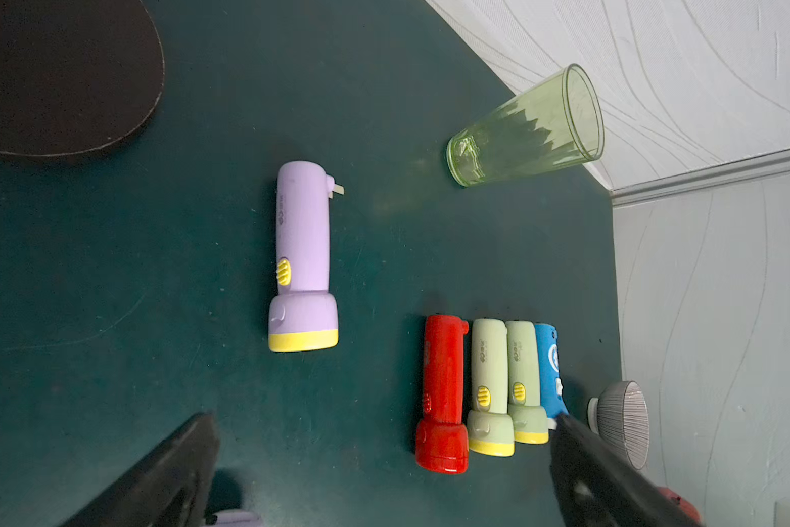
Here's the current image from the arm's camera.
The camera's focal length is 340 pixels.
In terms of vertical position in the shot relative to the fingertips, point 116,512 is further down.
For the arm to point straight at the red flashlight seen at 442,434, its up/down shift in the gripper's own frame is 17.3 cm down.
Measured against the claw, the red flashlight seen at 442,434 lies right.
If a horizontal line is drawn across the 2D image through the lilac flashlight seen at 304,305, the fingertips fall below it.
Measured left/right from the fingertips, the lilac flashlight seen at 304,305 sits 5.1 cm to the left.
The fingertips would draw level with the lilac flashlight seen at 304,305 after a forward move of 11.4 cm.
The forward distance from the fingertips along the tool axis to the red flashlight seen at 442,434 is 12.3 cm.
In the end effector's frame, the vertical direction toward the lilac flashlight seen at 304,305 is down.
